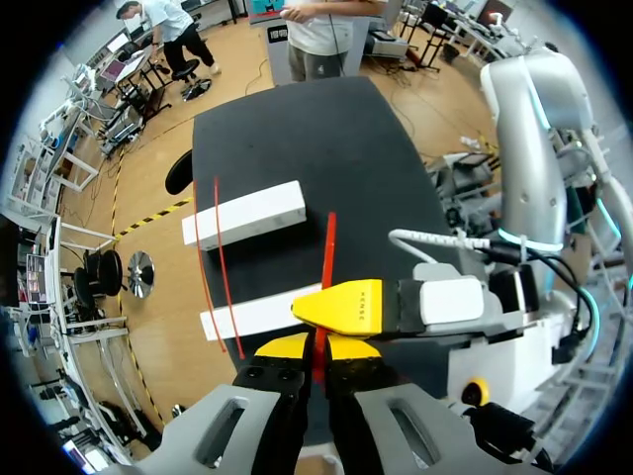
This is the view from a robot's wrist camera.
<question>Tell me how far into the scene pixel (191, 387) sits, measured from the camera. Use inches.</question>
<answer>43.6</answer>
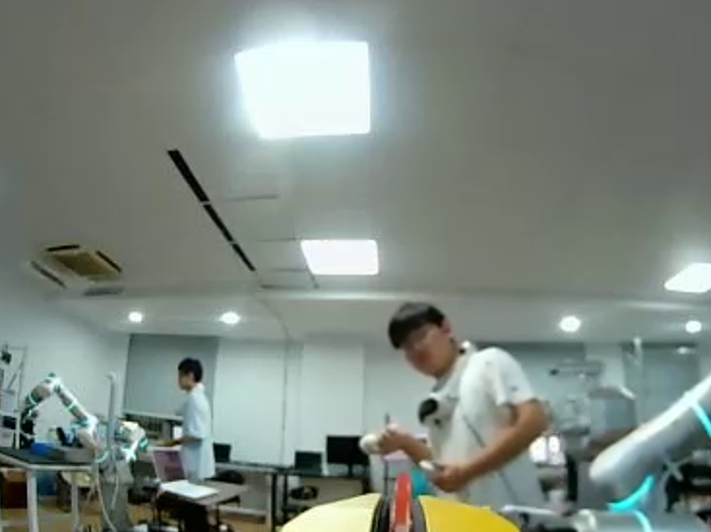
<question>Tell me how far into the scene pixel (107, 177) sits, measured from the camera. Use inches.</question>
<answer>93.2</answer>
